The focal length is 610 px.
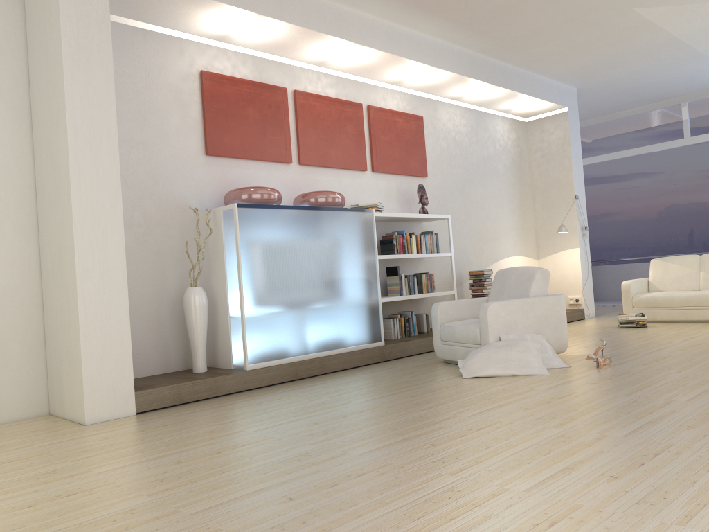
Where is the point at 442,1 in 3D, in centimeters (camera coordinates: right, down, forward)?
(88, -267, 620)

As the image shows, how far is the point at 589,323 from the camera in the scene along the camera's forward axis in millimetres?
8664

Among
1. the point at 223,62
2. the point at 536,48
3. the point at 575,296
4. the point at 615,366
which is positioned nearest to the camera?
the point at 615,366

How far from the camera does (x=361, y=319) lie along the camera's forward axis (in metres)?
6.04

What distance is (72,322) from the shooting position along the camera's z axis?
13.9 feet

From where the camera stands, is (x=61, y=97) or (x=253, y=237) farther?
(x=253, y=237)

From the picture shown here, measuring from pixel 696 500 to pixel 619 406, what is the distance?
1.48 m

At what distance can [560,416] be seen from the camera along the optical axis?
3.43m

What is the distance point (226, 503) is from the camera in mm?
2424

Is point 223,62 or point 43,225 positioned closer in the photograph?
point 43,225

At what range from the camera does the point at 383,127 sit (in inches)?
292

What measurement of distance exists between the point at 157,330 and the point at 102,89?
2036 millimetres

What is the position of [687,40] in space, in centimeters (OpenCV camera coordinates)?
(424, -287, 783)

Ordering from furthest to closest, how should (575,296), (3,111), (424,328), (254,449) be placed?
1. (575,296)
2. (424,328)
3. (3,111)
4. (254,449)

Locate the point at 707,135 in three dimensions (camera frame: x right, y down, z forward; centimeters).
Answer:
(593, -219, 1031)

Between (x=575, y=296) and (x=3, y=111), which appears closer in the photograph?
(x=3, y=111)

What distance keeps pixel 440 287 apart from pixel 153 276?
13.0 feet

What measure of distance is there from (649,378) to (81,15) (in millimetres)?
4739

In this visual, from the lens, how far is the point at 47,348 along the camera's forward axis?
4638 millimetres

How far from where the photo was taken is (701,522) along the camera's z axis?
6.35 ft

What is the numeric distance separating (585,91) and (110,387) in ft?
27.9

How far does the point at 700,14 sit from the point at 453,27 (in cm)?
287

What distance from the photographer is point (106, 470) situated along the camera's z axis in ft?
9.93
